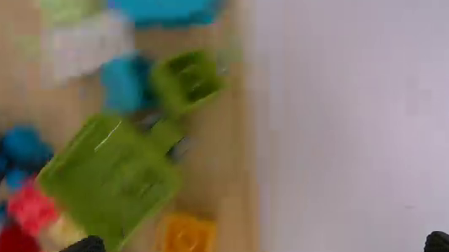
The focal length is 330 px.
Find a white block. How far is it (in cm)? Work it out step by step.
Position in the image: (77, 49)
Edge pixels: (80, 22), (96, 69)
Apparent size = sqrt((96 - 80)^2 + (69 - 22)^2) = 50 px
Physical size: about 3.3 cm
Depth = focal length * physical size / apparent size = 330 * 3.3 / 50 = 21.8 cm
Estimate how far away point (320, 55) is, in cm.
20.6
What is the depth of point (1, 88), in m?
0.243
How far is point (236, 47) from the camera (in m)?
0.213
